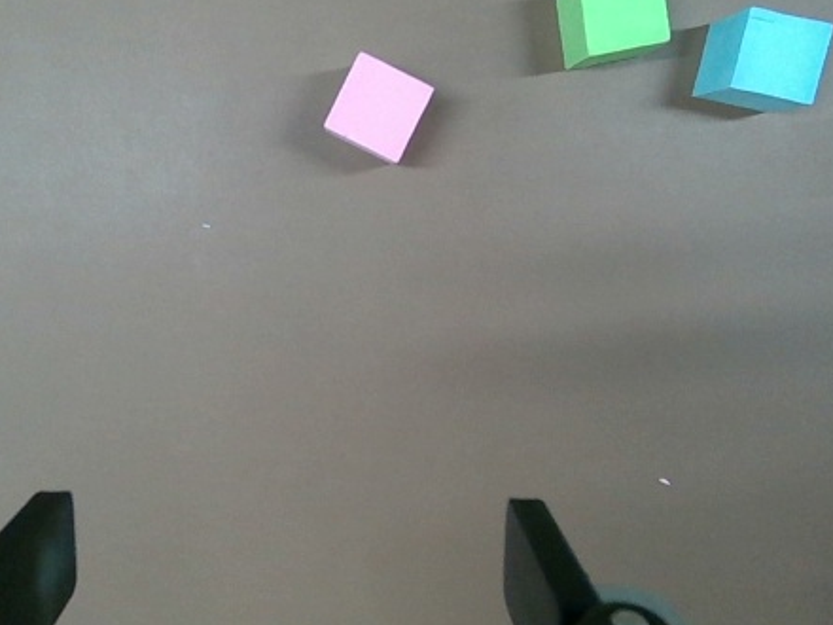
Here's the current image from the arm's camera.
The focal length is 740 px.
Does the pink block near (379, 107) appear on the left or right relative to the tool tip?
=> right
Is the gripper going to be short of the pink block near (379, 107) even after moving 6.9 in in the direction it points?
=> yes
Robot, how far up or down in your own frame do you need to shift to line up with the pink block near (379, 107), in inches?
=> up by 5.4
